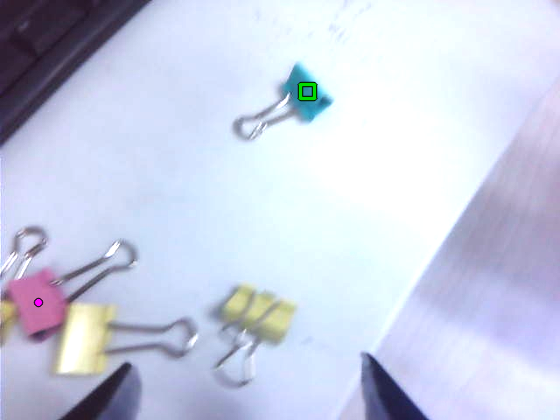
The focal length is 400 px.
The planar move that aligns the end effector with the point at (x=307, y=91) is 1.8 cm to the right and 3.5 cm up.
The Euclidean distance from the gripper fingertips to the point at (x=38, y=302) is 10.6 cm.
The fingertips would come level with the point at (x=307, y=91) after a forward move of 13.8 cm.
